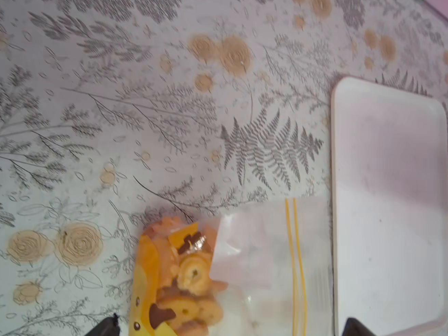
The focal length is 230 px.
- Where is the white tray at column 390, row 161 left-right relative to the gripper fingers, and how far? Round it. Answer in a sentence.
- It's 10 inches to the right.
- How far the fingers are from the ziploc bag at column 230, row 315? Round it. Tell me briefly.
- roughly 8 inches
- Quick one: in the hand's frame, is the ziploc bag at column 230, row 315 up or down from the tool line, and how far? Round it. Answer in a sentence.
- Go 6 inches down.
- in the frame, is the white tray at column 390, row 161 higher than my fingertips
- Yes.
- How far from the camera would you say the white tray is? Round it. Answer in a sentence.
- Its depth is about 15 inches.
